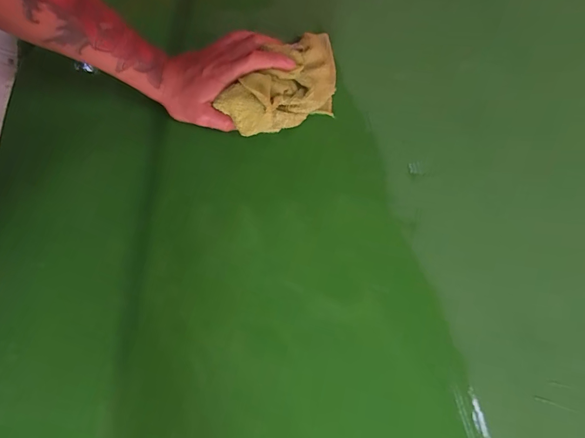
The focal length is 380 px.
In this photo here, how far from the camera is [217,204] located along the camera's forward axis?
413 millimetres

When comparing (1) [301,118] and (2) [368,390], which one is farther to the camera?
(1) [301,118]

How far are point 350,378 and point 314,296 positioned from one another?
0.083 meters

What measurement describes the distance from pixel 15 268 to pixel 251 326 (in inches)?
11.09

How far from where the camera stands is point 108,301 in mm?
394

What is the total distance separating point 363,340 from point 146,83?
1.162 ft

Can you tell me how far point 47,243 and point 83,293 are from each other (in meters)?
0.083

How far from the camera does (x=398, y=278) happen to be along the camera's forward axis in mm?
385

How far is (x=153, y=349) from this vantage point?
0.380 meters

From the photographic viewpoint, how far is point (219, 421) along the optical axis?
367 mm

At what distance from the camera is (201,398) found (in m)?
0.371

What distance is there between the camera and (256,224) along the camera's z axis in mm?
404

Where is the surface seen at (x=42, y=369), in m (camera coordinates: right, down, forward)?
(-0.263, 0.158, 0.373)

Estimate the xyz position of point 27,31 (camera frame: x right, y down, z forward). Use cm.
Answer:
(-23.1, -16.4, 30.7)

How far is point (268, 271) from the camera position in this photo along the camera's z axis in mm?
392

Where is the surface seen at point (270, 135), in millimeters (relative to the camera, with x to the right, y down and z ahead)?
(-26, -98, 436)

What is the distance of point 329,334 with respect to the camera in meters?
0.372

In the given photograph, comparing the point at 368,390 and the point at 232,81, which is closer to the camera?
the point at 368,390

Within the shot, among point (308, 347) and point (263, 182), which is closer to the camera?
point (308, 347)

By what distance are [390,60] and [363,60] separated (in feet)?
0.201

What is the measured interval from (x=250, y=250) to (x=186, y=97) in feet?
0.609
